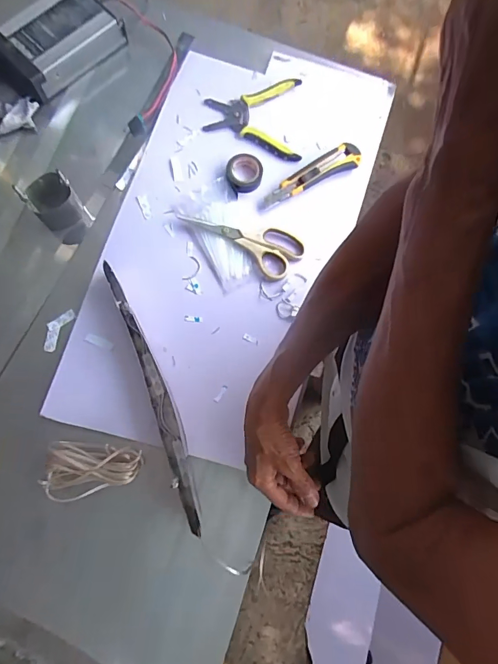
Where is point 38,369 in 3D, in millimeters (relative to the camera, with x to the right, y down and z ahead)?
(-289, 50, 557)

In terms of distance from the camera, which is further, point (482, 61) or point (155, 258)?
point (155, 258)

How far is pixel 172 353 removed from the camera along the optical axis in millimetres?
561

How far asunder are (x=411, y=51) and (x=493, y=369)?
186.7cm

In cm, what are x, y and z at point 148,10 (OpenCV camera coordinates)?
(-17.3, -55.4, 68.5)

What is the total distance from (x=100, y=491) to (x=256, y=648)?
0.997m

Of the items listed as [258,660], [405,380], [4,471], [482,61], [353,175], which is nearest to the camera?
[482,61]

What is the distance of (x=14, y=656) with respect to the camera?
476 millimetres

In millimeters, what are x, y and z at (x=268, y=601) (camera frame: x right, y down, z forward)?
(56, 785, 1209)

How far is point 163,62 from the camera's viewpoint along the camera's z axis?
2.197ft

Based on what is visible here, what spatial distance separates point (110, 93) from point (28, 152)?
0.562ft

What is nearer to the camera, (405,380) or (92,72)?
(405,380)

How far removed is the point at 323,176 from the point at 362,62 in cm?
133.8

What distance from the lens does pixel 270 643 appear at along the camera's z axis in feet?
3.912

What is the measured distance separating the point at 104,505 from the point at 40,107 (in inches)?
23.85

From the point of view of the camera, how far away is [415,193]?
227 mm

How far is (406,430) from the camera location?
0.784 ft

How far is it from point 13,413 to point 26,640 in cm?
26.3

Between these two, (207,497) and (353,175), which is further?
(353,175)

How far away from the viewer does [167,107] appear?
0.644 m

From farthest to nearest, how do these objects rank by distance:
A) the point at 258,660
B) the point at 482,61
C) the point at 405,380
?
the point at 258,660, the point at 405,380, the point at 482,61

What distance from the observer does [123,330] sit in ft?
1.796

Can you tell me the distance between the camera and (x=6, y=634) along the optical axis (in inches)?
18.83
